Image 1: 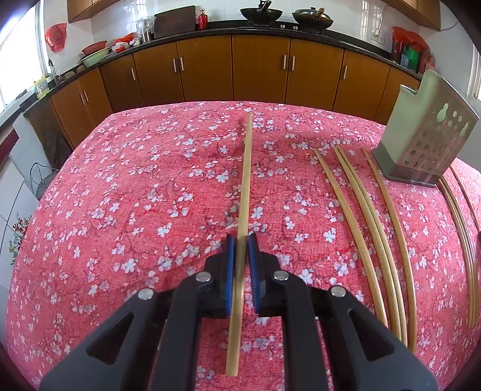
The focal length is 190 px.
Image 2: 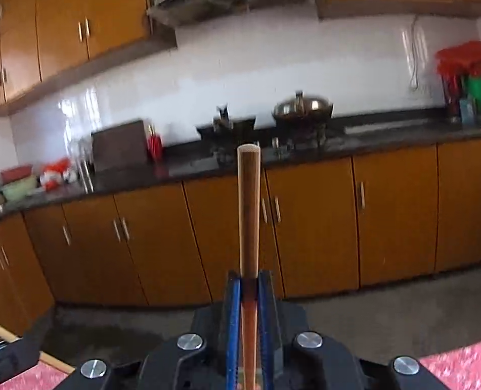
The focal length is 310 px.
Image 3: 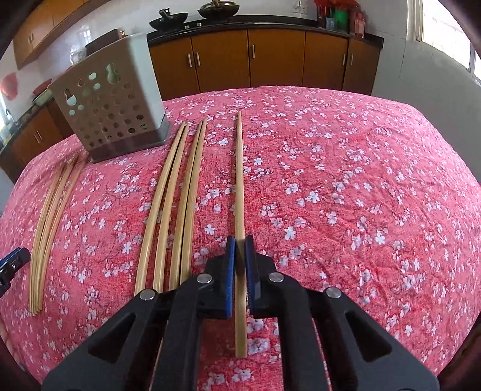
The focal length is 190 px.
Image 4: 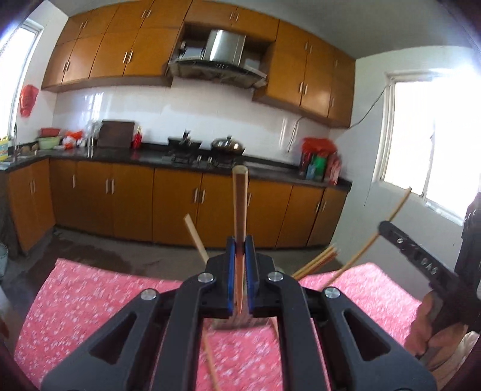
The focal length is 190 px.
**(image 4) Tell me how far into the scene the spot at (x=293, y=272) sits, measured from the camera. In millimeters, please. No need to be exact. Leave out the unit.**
1499

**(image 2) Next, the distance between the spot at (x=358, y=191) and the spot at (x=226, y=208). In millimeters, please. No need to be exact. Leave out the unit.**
585

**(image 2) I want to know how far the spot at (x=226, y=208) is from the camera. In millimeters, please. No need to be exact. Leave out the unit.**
1387

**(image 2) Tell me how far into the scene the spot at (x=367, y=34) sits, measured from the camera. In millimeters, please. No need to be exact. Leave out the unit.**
1579

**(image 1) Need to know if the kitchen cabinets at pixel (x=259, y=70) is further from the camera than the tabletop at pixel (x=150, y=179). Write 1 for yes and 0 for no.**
1

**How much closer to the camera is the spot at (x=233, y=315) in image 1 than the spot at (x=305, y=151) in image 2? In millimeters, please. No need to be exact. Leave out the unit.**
1235

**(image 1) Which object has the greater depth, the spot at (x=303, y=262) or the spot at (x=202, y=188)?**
spot at (x=202, y=188)

